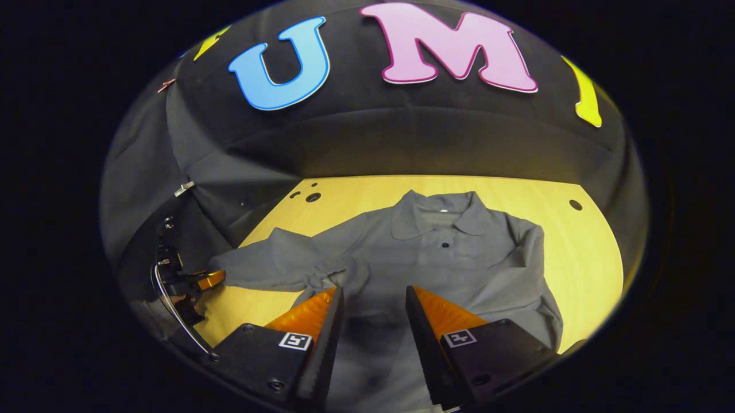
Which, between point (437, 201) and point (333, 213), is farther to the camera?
point (333, 213)

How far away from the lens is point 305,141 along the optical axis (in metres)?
0.518

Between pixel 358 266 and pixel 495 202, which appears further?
pixel 495 202

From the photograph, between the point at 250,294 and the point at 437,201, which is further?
the point at 437,201

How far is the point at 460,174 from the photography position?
1.690ft

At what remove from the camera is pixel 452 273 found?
0.890 ft

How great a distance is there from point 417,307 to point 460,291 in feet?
0.583

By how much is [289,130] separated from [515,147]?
66.7 cm

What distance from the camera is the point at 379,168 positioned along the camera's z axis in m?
0.583

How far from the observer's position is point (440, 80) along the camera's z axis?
0.282 meters

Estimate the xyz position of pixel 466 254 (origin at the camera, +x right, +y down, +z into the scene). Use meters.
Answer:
(0.185, 0.094, 0.303)

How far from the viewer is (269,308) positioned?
0.284 meters

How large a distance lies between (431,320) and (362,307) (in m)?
0.201

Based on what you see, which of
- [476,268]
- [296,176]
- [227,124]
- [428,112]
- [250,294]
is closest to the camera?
[476,268]

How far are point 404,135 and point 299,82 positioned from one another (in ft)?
1.055

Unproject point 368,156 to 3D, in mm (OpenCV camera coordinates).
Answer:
(0, -191, 544)

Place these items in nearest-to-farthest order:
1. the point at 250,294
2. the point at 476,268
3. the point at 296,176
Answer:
1. the point at 476,268
2. the point at 250,294
3. the point at 296,176

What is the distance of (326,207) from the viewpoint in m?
0.549

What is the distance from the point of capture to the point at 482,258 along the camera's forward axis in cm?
28.3

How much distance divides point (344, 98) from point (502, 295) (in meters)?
0.554

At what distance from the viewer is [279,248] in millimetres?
362

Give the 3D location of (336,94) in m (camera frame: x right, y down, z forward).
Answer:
(-0.078, -0.326, 0.366)

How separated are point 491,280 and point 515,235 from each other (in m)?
0.143
